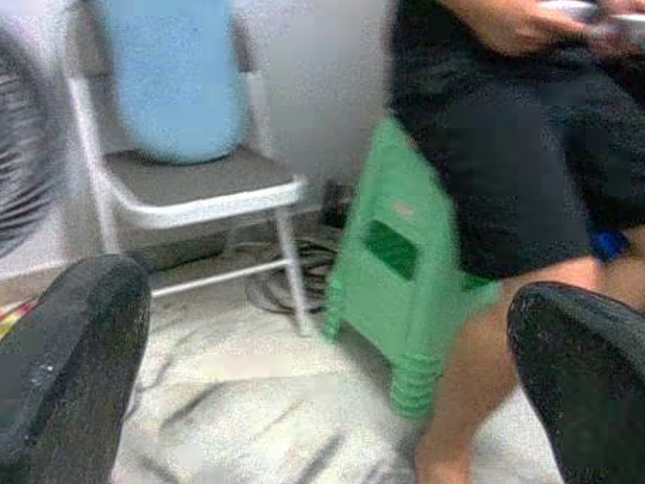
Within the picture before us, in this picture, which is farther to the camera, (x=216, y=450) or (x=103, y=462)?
(x=216, y=450)

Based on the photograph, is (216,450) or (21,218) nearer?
(21,218)

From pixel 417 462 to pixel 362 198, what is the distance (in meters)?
0.497

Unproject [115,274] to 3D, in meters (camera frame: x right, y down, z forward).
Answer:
(-0.032, 0.005, 0.087)

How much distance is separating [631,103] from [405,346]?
0.545 m

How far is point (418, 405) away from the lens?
1114 millimetres

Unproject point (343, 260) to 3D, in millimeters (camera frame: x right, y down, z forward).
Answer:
(42, 40, 1212)

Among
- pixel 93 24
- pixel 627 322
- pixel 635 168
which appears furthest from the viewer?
pixel 93 24

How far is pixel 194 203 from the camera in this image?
1041 mm

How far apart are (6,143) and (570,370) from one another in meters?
0.624

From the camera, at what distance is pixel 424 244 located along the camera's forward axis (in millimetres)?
1010

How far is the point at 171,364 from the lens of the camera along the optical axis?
1.182m

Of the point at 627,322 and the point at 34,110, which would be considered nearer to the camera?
the point at 627,322

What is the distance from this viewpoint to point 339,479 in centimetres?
98.8

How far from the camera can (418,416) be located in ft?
3.688

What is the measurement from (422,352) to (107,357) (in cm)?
102.1

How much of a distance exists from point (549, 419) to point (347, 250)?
1103 mm

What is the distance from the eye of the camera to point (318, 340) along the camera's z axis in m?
1.298

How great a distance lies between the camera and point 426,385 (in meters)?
1.100

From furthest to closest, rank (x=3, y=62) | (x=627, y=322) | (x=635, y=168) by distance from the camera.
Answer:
(x=635, y=168), (x=3, y=62), (x=627, y=322)

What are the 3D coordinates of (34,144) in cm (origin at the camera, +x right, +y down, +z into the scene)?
(-30.5, -10.3, 59.7)

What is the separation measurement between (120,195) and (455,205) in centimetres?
60.2

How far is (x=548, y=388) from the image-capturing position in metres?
0.092
